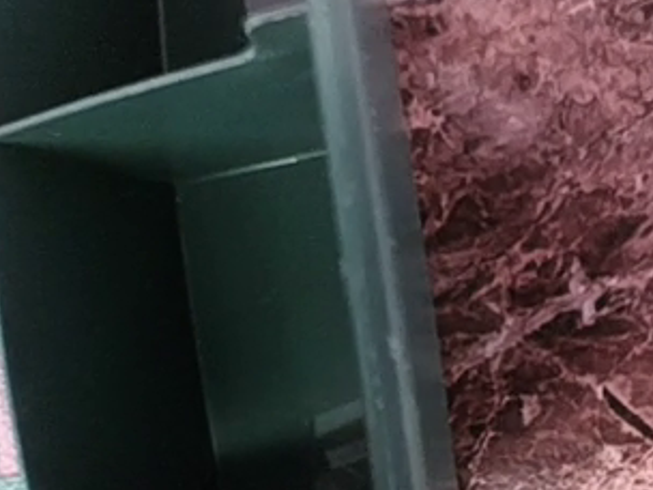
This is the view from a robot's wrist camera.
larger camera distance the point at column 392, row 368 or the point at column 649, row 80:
point at column 649, row 80
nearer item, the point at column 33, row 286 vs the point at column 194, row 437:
point at column 33, row 286
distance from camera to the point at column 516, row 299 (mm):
149
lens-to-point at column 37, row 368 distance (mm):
111
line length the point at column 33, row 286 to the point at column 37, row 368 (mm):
13
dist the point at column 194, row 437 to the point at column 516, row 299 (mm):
76
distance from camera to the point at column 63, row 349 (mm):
118
